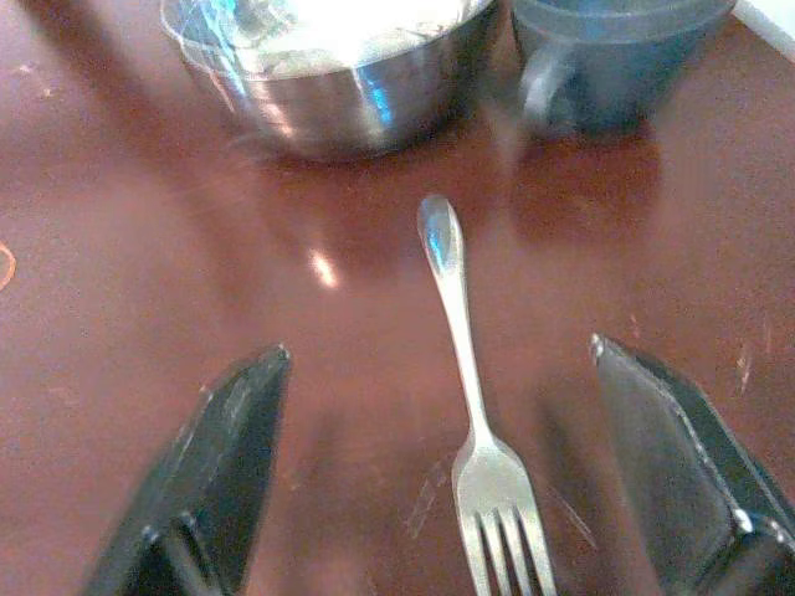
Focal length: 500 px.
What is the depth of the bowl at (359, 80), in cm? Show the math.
True size ≈ 13.1 cm
Edges: (195, 80), (472, 80)
Size in the image = 472 − 195 = 277 px
Distance = focal length × true size / size in the image = 500 × 13.1 / 277 = 23.6 cm
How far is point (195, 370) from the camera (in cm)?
20.2
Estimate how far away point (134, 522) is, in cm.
6.3
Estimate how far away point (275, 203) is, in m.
0.25
